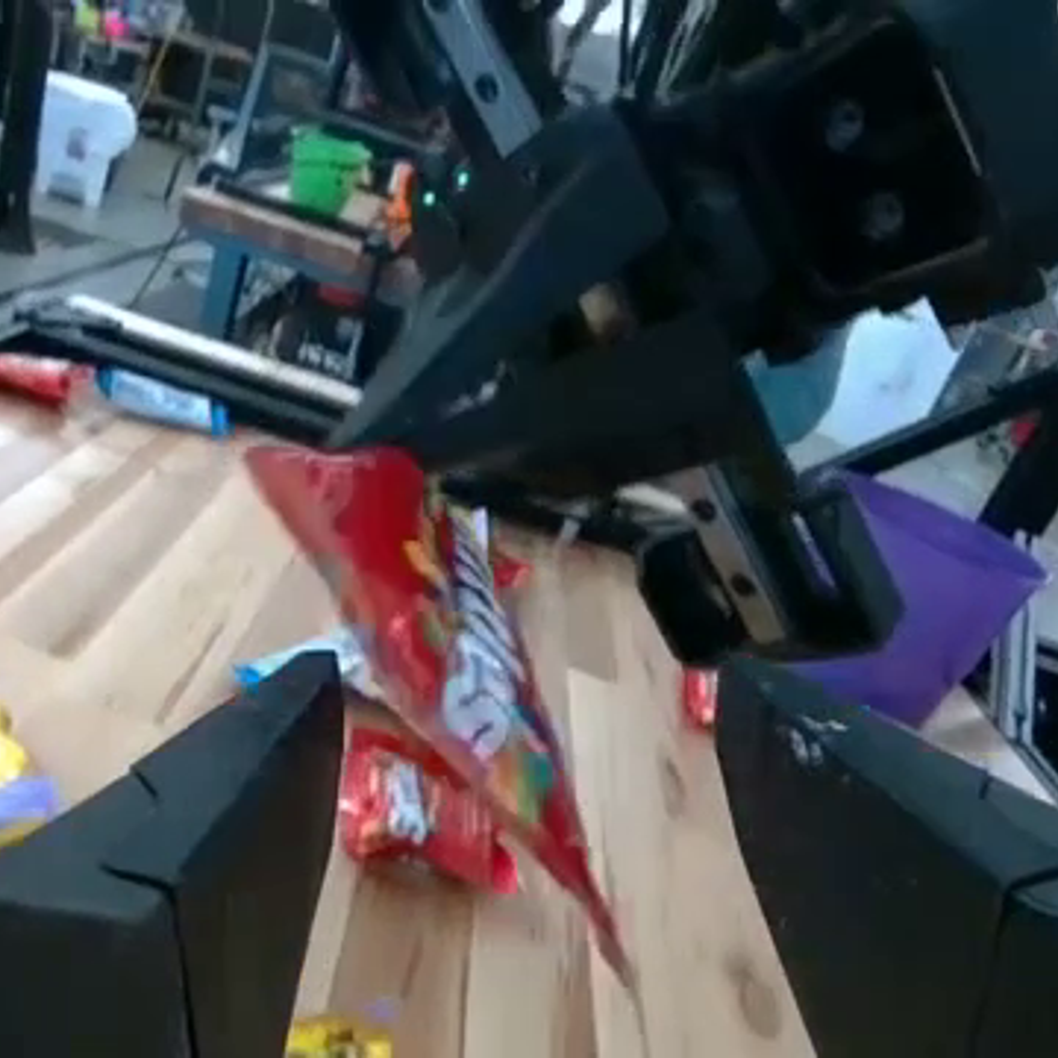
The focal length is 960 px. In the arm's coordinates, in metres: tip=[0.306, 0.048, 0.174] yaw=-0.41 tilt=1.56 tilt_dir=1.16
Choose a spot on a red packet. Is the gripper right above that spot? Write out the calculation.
Red packet: pixel (392, 545)
Going straight down, the gripper lands: below the picture
Gap right in the picture: about -0.020 m
Gap up in the picture: about 0.028 m
Picture right, in the arm's axes = (cos(yaw), sin(yaw)) = (cos(-0.41), sin(-0.41)) = (0.917, -0.399)
Picture up, in the arm's axes = (-sin(yaw), cos(yaw)) = (0.399, 0.917)
Move = gap right * picture right + gap up * picture up = -0.020 * (0.917, -0.399) + 0.028 * (0.399, 0.917) = (-0.007, 0.034) m
Target = tip + move = (0.306, 0.048) + (-0.007, 0.034) = (0.299, 0.082) m
Length of the move = sqrt((-0.007)^2 + 0.034^2) = 0.035 m
Lined up (within 0.02 m)? 0.035 >= 0.02, so no
